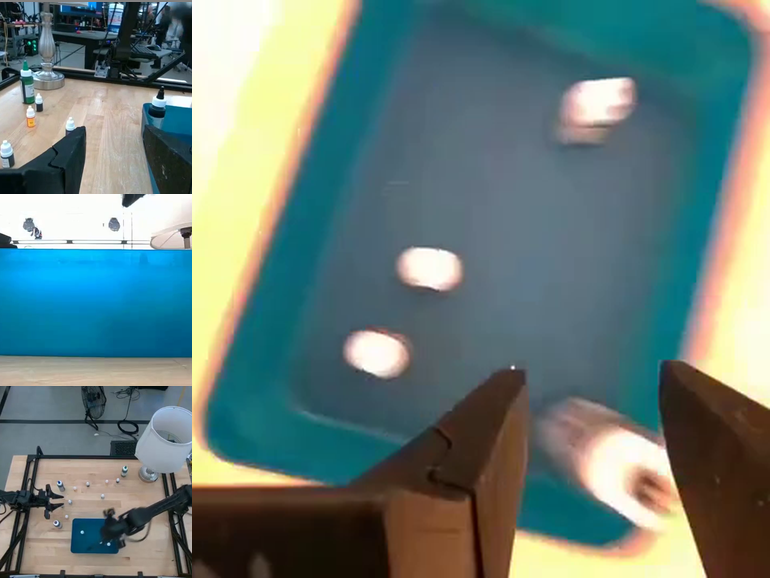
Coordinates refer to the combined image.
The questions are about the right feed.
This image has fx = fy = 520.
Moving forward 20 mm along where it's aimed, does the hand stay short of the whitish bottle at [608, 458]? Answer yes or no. Yes
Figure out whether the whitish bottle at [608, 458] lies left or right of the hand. Pretty sure it's right.
